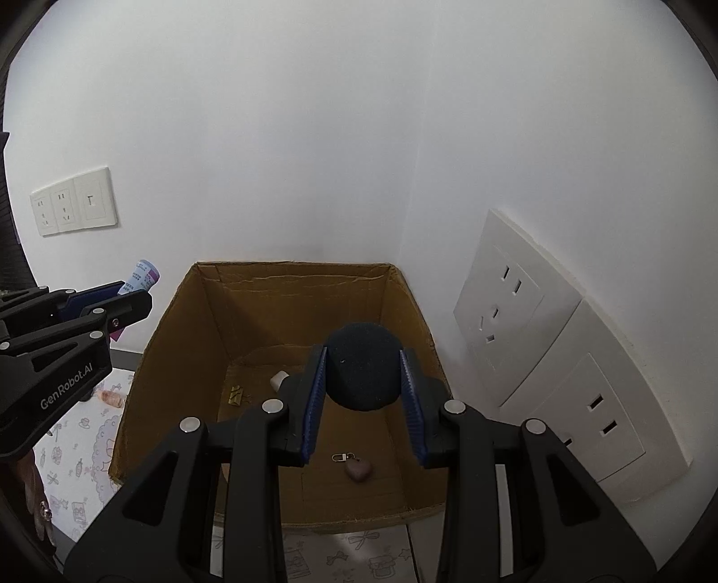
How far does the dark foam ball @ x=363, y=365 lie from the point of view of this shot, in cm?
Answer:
11.3 cm
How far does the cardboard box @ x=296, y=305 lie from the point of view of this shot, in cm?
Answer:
35.9 cm
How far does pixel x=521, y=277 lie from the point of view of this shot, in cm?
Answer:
12.4 cm
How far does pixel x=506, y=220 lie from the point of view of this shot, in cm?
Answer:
13.7 cm
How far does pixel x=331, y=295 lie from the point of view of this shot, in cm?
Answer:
35.7 cm
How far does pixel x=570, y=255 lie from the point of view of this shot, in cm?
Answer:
9.6 cm
